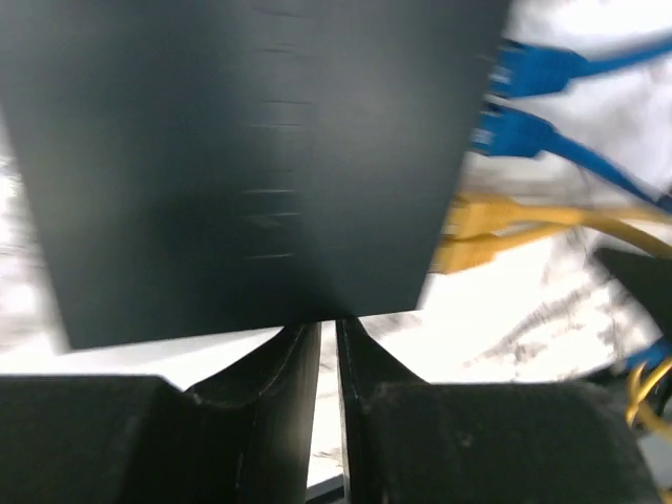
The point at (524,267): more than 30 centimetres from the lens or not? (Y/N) N
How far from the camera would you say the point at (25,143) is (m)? Approx. 0.075 metres
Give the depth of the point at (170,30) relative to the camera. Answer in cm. Approx. 7.2 centimetres
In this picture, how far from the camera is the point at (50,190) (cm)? Approx. 8.2 centimetres
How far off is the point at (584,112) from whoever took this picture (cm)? Approx. 14.1 centimetres
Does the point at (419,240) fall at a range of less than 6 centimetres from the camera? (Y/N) N
